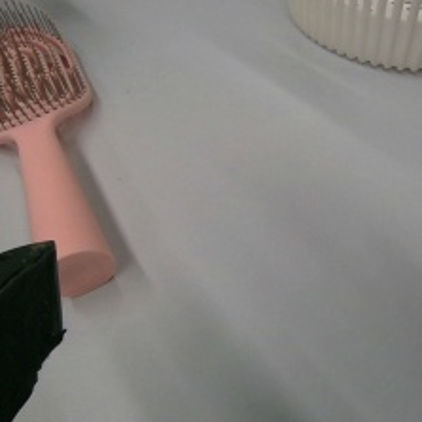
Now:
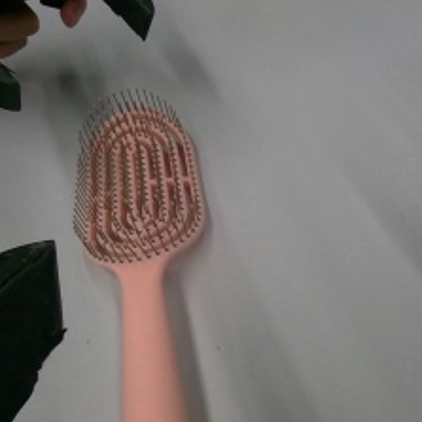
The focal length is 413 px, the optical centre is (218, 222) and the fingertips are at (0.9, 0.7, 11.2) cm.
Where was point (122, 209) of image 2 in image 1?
[9, 96]
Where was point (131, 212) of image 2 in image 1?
[18, 97]
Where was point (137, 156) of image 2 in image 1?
[19, 61]
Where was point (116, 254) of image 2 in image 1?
[7, 126]
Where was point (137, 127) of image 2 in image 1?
[16, 41]
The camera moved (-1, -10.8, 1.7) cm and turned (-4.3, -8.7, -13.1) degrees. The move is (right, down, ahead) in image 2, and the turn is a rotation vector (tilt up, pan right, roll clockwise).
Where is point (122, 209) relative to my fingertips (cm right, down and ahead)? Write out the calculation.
Match in image 1: (9, 96)
Lens distortion: small
Corrected for the turn = (9, 96) rotated by (4.3, 8.7, 13.1) degrees = (113, 33)
Disparity in y = 33 − 209 = -176 px
Pixels from centre = 33 − 222 = -189 px
Depth = (focal length × move down − pixels from centre × move ahead) / disparity = (413 × (-10.8) − (-189) × 1.7) / (-176) = (-4460.4 − (-321.3)) / (-176) = -4139.1 / (-176) = 23.5 cm
Right of the camera = (x − centre x) × depth / focal length = (122 − 218) × 23.5 / 413 = -5.5 cm
Down from the camera = (y − centre y) × depth / focal length = (209 − 222) × 23.5 / 413 = -0.7 cm
From the fingertips = (right, down, depth) − fingertips = (-5.5, -0.7, 23.5) − (0.9, 0.7, 11.2) = (-6.4, -1.4, 12.3) cm
Is that point where the fingertips would close? no
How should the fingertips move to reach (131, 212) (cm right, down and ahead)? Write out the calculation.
Match in image 1: (18, 97)
Lens distortion: small
Corrected for the turn = (18, 97) rotated by (4.3, 8.7, 13.1) degrees = (121, 36)
Disparity in y = 36 − 212 = -176 px
Pixels from centre = 36 − 222 = -186 px
Depth = (focal length × move down − pixels from centre × move ahead) / disparity = (413 × (-10.8) − (-186) × 1.7) / (-176) = (-4460.4 − (-316.2)) / (-176) = -4144.2 / (-176) = 23.5 cm
Right of the camera = (x − centre x) × depth / focal length = (131 − 218) × 23.5 / 413 = -5.0 cm
Down from the camera = (y − centre y) × depth / focal length = (212 − 222) × 23.5 / 413 = -0.6 cm
From the fingertips = (right, down, depth) − fingertips = (-5.0, -0.6, 23.5) − (0.9, 0.7, 11.2) = (-5.9, -1.3, 12.3) cm
Is that point where the fingertips would close? no
